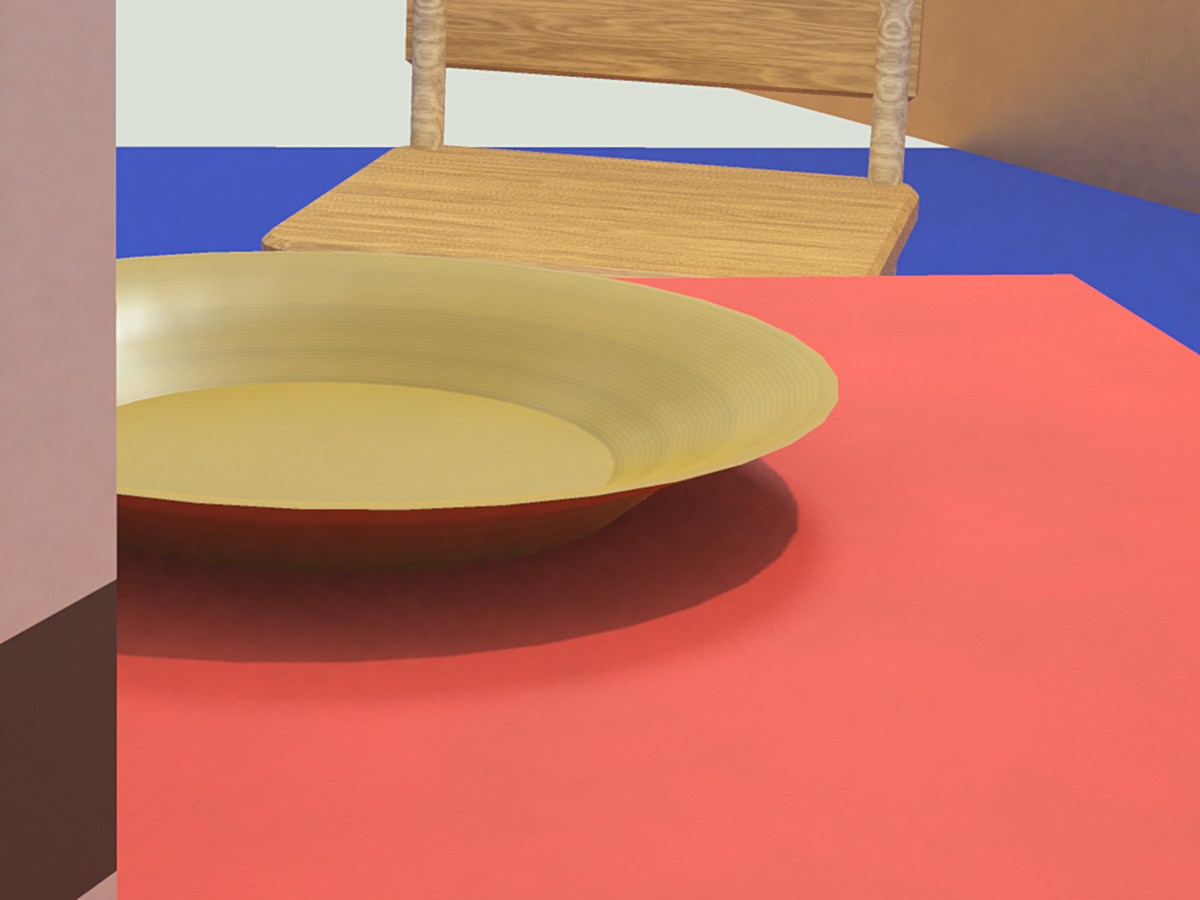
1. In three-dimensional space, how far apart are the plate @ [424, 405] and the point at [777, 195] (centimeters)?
192.4 centimetres
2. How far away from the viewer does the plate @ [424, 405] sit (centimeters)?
52.7 centimetres
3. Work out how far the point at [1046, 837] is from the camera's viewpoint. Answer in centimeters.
36.7 centimetres
